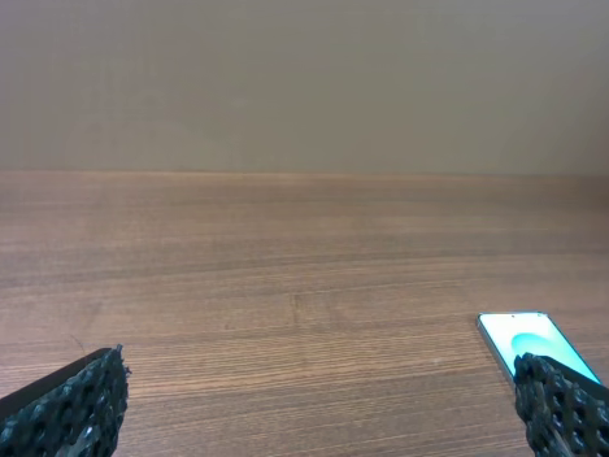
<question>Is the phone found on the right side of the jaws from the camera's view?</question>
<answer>yes</answer>
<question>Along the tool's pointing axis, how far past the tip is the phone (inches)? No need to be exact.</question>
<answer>8</answer>
